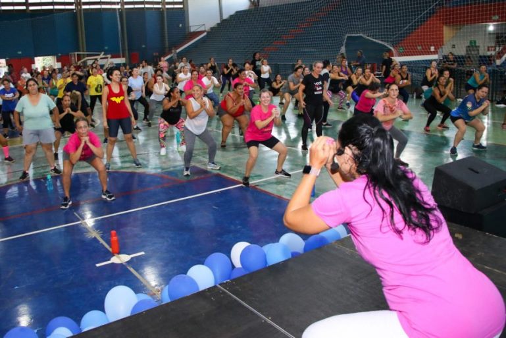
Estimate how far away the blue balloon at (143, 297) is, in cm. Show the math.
Edges: (136, 299), (151, 297)
True size ≈ 12.5 cm
Apparent size = √((151 - 136)² + (299 - 297)²) = 15 px
Focal length ≈ 510 px
Distance from the camera = focal length × true size / apparent size = 510 × 12.5 / 15 = 425.0 cm
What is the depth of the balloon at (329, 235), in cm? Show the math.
Edges: (319, 234), (341, 237)
True size ≈ 22.9 cm
Apparent size = √((341 - 319)² + (237 - 234)²) = 22 px
Distance from the camera = focal length × true size / apparent size = 510 × 22.9 / 22 = 530.9 cm
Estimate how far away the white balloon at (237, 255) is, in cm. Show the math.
Edges: (245, 241), (234, 267)
True size ≈ 27.6 cm
Apparent size = √((245 - 234)² + (267 - 241)²) = 28 px
Distance from the camera = focal length × true size / apparent size = 510 × 27.6 / 28 = 502.7 cm
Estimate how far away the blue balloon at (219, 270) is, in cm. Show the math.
Edges: (212, 253), (228, 279)
True size ≈ 28.1 cm
Apparent size = √((228 - 212)² + (279 - 253)²) = 31 px
Distance from the camera = focal length × true size / apparent size = 510 × 28.1 / 31 = 462.3 cm
